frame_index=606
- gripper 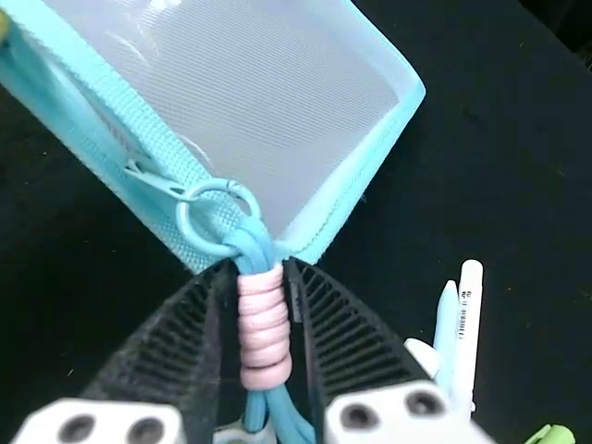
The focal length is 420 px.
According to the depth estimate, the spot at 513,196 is 28 cm from the camera.
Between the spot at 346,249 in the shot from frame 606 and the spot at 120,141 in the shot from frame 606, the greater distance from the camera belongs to the spot at 346,249 in the shot from frame 606.
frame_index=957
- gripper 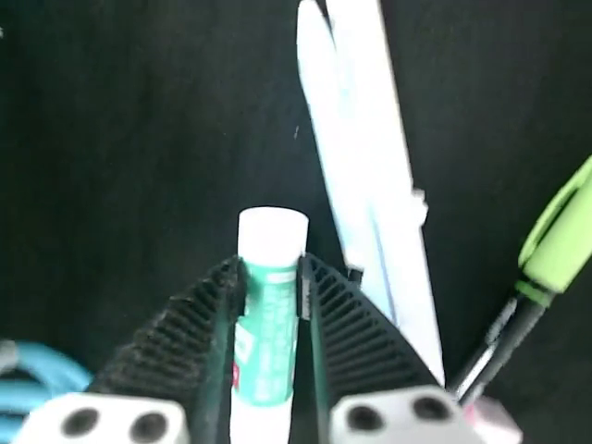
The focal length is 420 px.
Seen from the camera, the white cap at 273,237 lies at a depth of 12 cm.
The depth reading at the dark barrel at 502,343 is 13 cm.
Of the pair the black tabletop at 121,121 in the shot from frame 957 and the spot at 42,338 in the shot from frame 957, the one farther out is the spot at 42,338 in the shot from frame 957.
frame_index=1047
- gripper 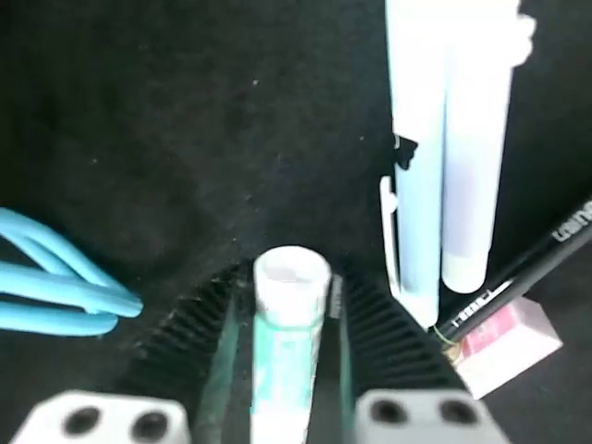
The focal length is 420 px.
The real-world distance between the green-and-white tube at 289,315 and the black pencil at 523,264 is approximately 6 cm.
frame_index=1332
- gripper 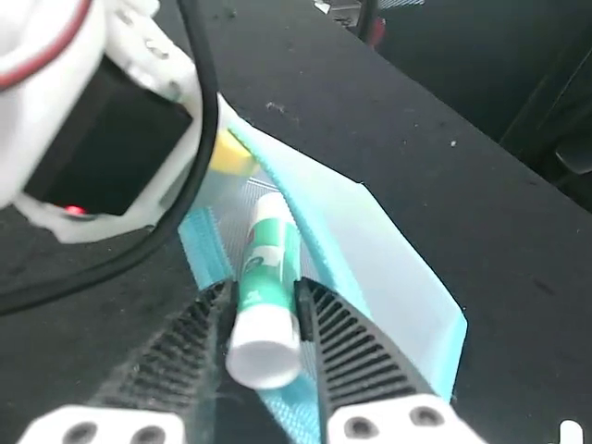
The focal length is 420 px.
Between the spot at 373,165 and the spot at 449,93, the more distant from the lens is the spot at 449,93.
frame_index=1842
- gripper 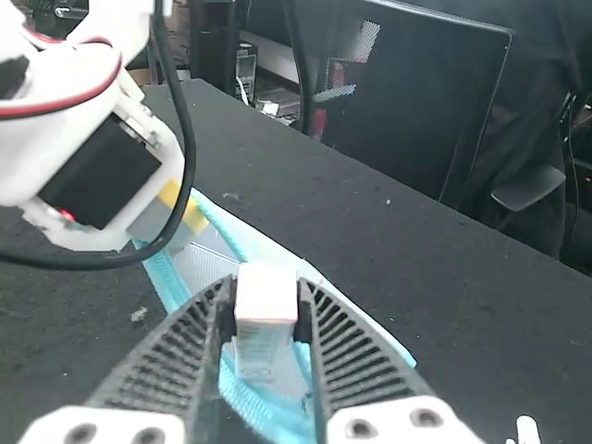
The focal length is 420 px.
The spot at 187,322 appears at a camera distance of 11 cm.
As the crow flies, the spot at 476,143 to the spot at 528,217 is 25 cm.
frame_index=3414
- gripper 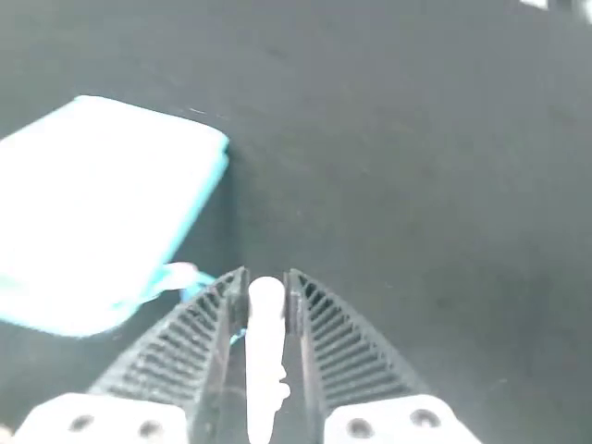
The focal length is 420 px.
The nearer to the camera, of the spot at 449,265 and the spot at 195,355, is the spot at 195,355.
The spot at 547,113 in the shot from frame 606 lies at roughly 32 cm from the camera.
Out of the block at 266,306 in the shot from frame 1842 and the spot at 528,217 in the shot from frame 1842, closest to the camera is the block at 266,306 in the shot from frame 1842.
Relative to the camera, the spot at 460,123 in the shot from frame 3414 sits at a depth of 36 cm.
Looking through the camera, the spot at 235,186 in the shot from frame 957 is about 13 cm away.
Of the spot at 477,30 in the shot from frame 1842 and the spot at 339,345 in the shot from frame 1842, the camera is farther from the spot at 477,30 in the shot from frame 1842.
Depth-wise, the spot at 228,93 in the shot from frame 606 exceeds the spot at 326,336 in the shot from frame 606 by 12 cm.
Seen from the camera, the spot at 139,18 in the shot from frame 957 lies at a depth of 12 cm.
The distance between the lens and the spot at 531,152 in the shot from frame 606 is 30 cm.
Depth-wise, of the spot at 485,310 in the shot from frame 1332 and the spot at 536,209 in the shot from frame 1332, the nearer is the spot at 485,310 in the shot from frame 1332.
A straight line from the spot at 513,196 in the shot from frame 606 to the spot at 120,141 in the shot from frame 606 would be 25 cm long.
